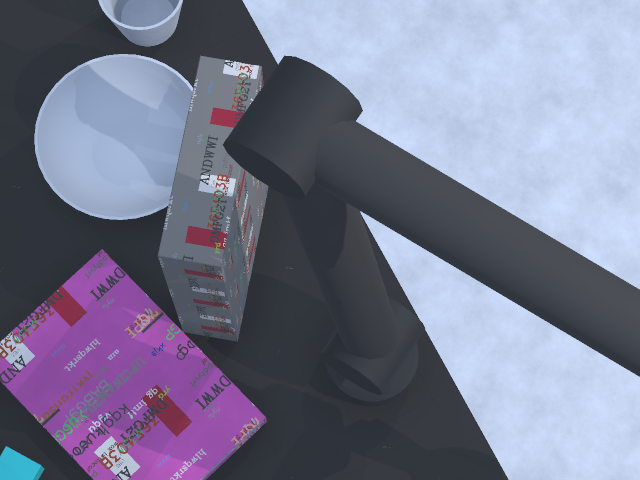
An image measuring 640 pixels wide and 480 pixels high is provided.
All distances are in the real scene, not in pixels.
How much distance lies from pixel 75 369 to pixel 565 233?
1197 mm

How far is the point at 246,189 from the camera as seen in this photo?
188.8 cm

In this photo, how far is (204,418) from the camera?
6.641 feet

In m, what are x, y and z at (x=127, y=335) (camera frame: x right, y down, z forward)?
(-0.192, 0.095, 2.047)

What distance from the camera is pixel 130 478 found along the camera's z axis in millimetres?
2009

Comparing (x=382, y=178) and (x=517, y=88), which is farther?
(x=517, y=88)

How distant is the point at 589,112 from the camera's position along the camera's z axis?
310.9 cm

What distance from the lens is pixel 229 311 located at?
194.4 centimetres

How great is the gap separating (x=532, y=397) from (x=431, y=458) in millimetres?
977

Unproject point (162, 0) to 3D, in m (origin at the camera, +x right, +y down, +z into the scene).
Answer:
(-0.166, -0.253, 2.165)

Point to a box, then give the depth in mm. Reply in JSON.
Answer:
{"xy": [213, 206], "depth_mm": 1795}

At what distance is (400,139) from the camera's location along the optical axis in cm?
310.0

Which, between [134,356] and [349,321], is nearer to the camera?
[349,321]

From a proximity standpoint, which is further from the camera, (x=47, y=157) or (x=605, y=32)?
(x=605, y=32)

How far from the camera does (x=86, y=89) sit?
211.2 centimetres

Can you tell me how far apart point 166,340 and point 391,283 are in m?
0.236

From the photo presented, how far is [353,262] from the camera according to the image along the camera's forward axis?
1.692m

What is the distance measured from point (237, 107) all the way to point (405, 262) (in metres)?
1.256
